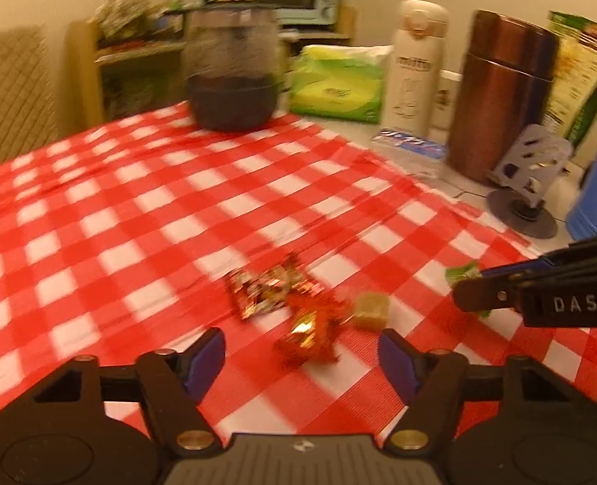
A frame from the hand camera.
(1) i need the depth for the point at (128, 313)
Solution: About 20.6 cm.
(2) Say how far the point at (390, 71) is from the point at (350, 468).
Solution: The distance is about 45.2 cm.
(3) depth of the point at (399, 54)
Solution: About 38.7 cm.
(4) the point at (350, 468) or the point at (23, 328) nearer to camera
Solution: The point at (350, 468) is closer.
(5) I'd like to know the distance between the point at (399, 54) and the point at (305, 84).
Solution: I get 15.3 cm.
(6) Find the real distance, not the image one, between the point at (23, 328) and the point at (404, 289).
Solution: I'd say 25.8 cm.
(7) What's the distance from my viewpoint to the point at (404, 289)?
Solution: Approximately 24.1 cm.
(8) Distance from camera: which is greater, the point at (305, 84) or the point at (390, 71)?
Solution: The point at (305, 84), it's more distant.
